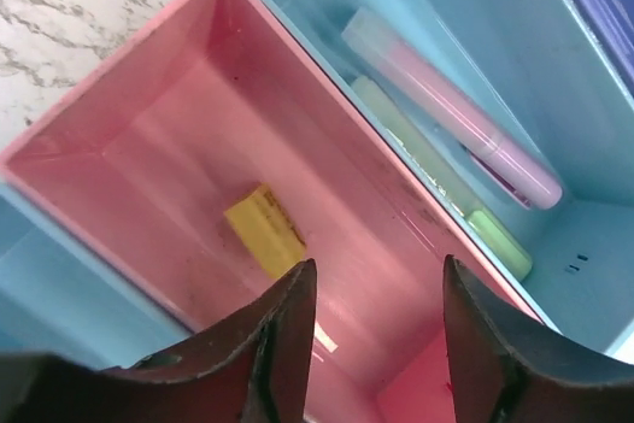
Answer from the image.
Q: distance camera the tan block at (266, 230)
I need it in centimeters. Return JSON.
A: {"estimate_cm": 17.7}
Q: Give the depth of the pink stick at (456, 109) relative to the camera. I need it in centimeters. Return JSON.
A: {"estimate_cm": 19.0}
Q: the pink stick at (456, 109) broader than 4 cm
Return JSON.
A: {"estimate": false}
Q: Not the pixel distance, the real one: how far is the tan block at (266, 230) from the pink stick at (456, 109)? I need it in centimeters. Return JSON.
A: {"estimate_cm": 8.8}
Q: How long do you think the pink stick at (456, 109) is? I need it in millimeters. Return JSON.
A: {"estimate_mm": 115}
